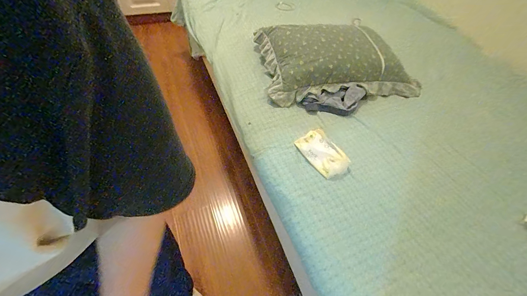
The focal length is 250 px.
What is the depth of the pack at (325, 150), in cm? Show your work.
Endpoints: (304, 135), (343, 174)
Actual size ≈ 18.1 cm
Apparent size = √((343 - 304)² + (174 - 135)²) = 55 px
Depth = focal length · actual size / apparent size = 250 · 18.1 / 55 = 82.3 cm
